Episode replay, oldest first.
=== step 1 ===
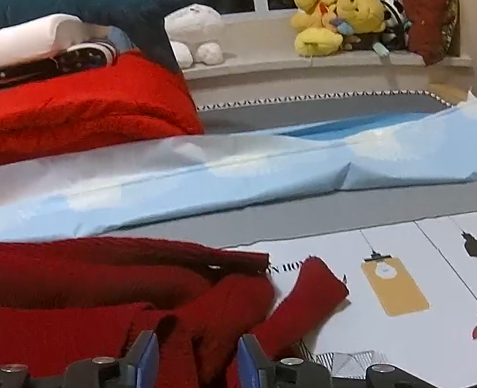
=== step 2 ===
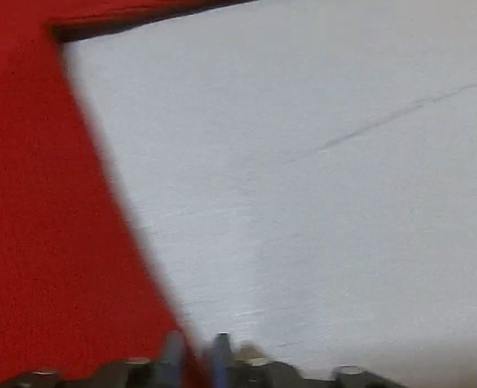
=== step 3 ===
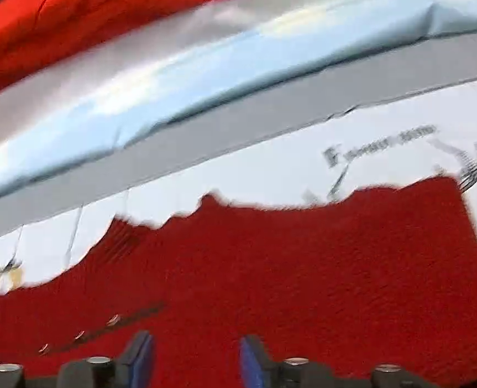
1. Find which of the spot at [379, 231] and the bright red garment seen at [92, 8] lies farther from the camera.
the bright red garment seen at [92, 8]
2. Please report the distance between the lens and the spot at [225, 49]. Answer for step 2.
27.4 cm
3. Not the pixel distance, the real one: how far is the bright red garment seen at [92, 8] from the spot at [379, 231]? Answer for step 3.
55.7 cm
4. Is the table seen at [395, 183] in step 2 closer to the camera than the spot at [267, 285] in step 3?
yes
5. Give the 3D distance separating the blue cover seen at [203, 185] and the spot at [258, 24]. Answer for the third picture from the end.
142.4 cm
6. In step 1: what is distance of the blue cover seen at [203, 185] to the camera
77.1 cm
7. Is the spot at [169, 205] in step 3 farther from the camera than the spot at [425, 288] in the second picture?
yes
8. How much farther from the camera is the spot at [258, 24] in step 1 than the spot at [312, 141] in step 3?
148.2 cm
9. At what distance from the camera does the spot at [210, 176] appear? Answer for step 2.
23.0 cm
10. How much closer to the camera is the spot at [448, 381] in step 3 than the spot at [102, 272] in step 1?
23.2 cm
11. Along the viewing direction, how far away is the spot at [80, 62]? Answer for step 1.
86.7 cm
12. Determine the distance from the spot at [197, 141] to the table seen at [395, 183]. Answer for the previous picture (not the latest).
11.5 cm
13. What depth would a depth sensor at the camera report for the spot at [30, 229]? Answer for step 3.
49.9 cm
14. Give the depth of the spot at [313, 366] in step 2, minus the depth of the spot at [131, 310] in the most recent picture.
-14.6 cm
